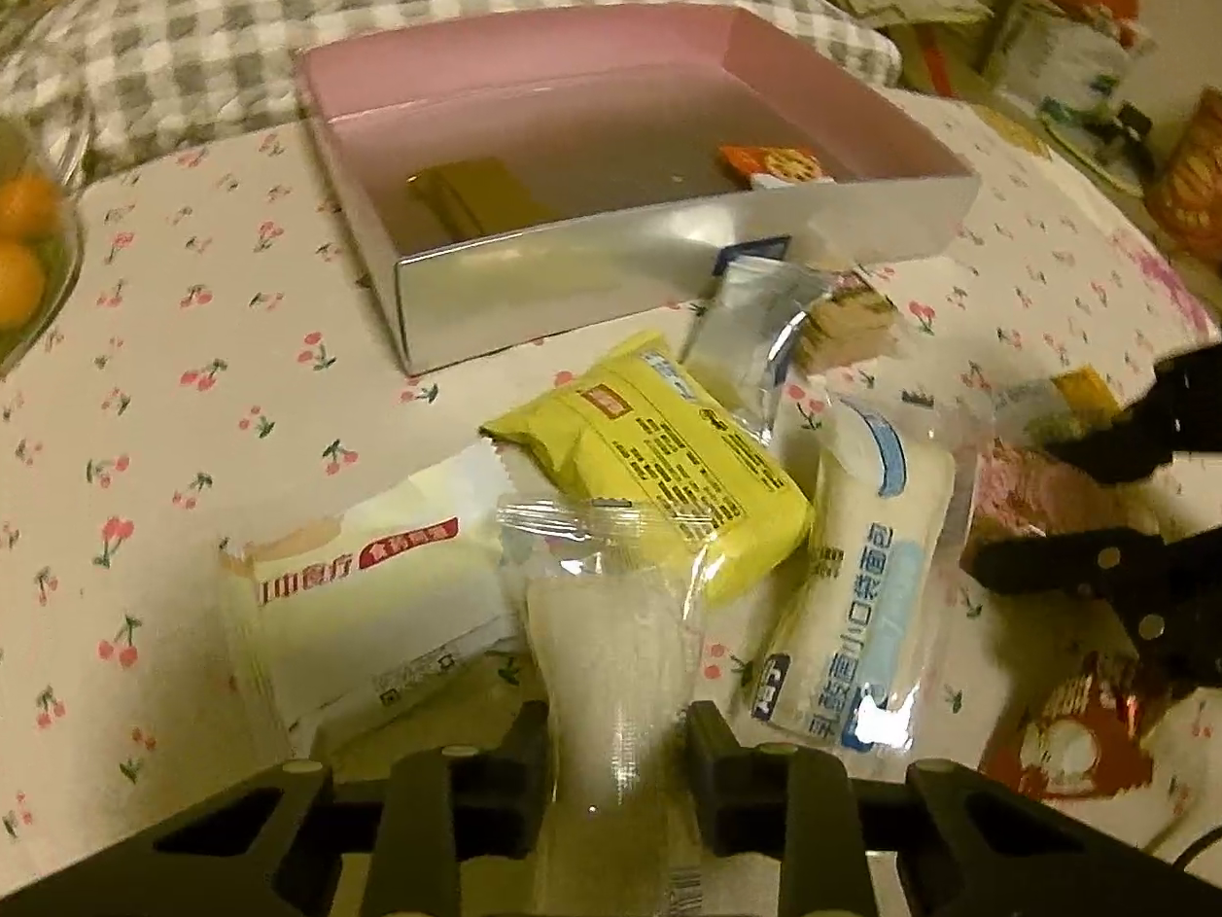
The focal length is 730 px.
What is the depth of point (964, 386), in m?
0.25
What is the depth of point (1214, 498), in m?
0.24
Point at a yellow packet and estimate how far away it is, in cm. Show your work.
Position in the image: (626, 433)
Endpoints: (571, 381), (754, 583)
Span in the image = √((754 - 571)² + (583 - 381)²) = 273 px
Actual span ≈ 7.5 cm
Distance = focal length · actual span / span in the image = 730 · 7.5 / 273 = 20.1 cm
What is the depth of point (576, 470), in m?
0.18
